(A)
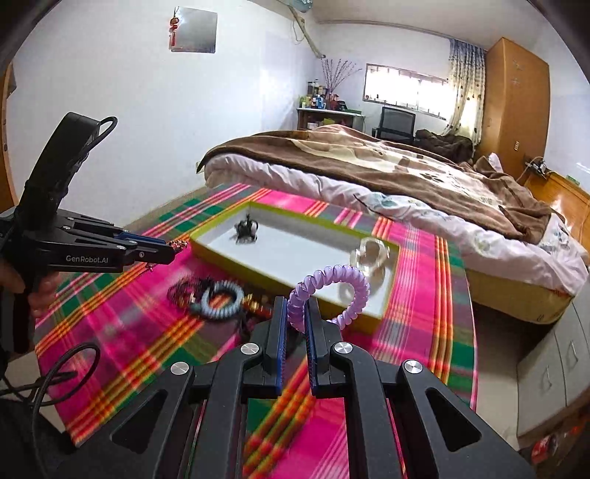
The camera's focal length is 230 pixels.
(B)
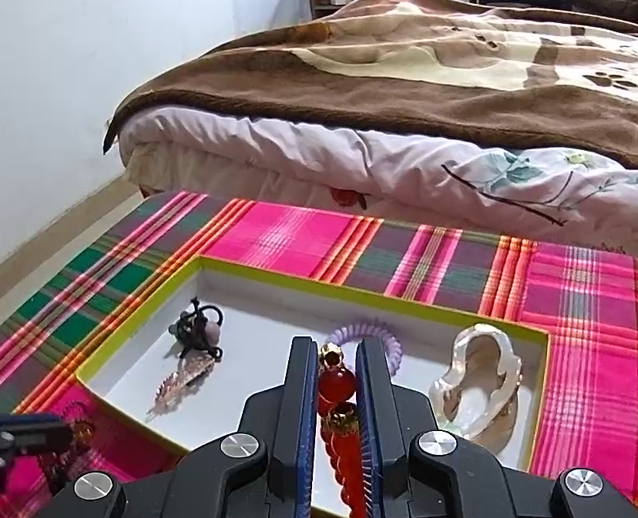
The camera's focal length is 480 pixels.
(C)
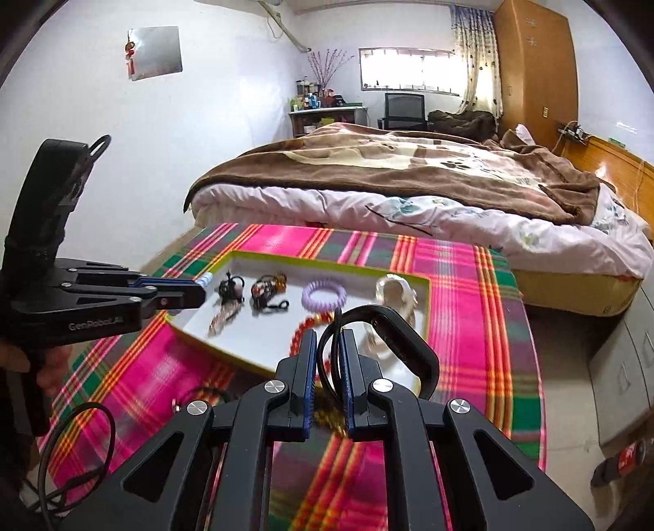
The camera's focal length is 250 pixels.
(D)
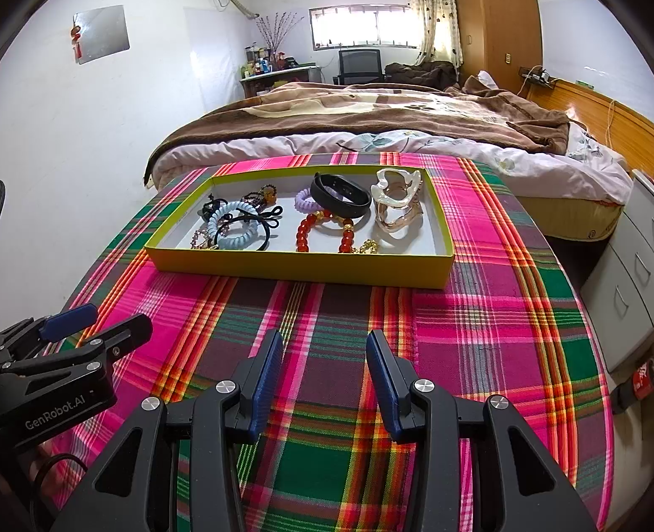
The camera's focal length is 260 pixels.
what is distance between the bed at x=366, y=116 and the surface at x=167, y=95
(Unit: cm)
148.7 centimetres
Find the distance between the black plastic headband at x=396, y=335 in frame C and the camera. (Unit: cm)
12.2 centimetres
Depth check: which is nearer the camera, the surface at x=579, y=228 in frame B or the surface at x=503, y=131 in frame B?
the surface at x=579, y=228 in frame B
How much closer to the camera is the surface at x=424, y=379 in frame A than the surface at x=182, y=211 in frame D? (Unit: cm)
21.1 centimetres
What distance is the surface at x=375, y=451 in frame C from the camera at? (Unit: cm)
16.0 centimetres
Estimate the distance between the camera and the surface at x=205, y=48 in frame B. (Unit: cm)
187.1 centimetres
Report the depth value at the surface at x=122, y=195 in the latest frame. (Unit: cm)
110.3 centimetres
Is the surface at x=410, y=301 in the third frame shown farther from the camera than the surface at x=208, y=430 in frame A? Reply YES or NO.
YES
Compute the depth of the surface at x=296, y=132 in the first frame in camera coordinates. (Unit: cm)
115.9 centimetres
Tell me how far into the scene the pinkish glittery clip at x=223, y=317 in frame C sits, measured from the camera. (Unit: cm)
28.6 centimetres
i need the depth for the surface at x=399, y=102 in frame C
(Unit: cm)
210.6 centimetres
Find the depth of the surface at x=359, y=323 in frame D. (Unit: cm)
17.1 centimetres
